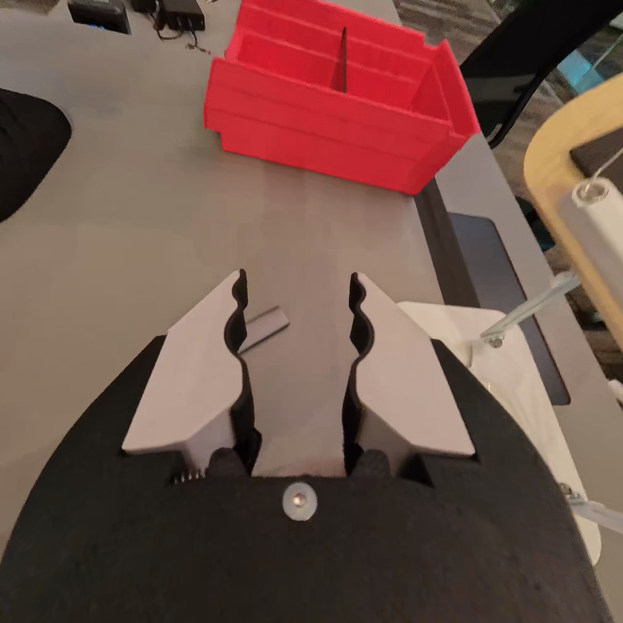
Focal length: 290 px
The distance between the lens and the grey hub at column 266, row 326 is 26 cm.
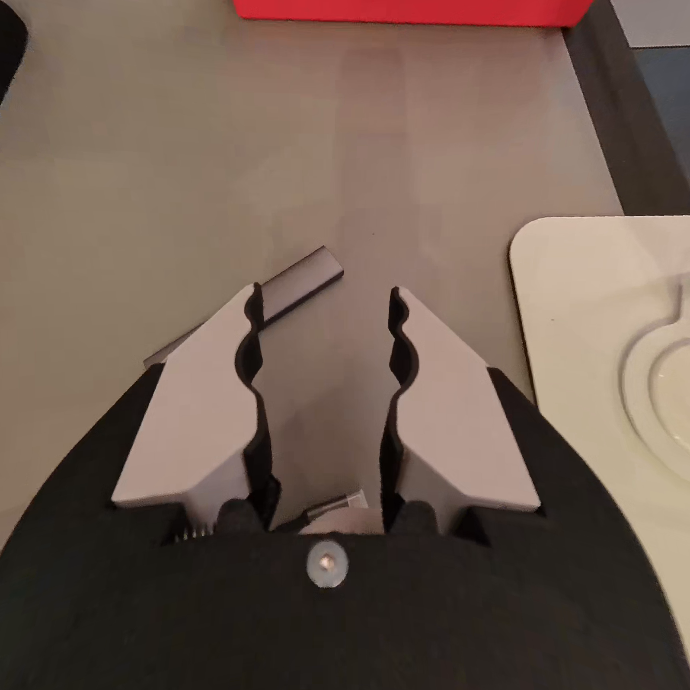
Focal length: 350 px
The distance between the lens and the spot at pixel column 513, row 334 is 20 cm.
